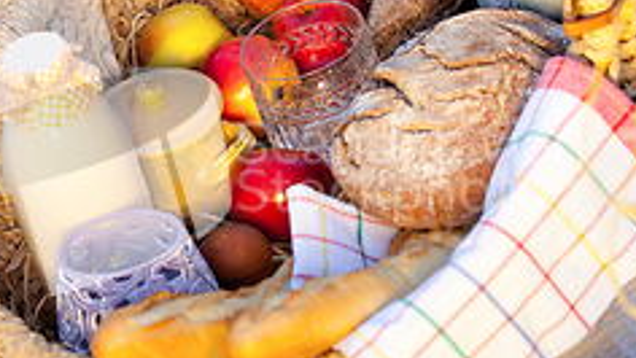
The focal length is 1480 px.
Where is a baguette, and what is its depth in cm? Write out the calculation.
Pixel: (330, 308)
Opposite edges: (230, 356), (456, 240)
Apparent span = sqrt((456 - 230)^2 + (356 - 240)^2) = 254 px
Real span ≈ 14.7 cm
Depth = focal length * real span / apparent span = 1480 * 14.7 / 254 = 85.7 cm
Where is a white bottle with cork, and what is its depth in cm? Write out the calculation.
Pixel: (60, 146)
Opposite edges: (39, 33), (52, 292)
Apparent span = sqrt((52 - 39)^2 + (292 - 33)^2) = 259 px
Real span ≈ 17.9 cm
Depth = focal length * real span / apparent span = 1480 * 17.9 / 259 = 102.3 cm
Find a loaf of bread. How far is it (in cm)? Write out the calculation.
Pixel: (443, 117)
Opposite edges: (365, 208), (532, 12)
Apparent span = sqrt((532 - 365)^2 + (208 - 12)^2) = 257 px
Real span ≈ 17.0 cm
Depth = focal length * real span / apparent span = 1480 * 17.0 / 257 = 97.9 cm
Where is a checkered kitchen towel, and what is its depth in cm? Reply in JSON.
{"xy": [510, 257], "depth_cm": 87.3}
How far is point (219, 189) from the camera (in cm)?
111.3
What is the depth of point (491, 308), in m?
0.869
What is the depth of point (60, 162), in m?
1.018
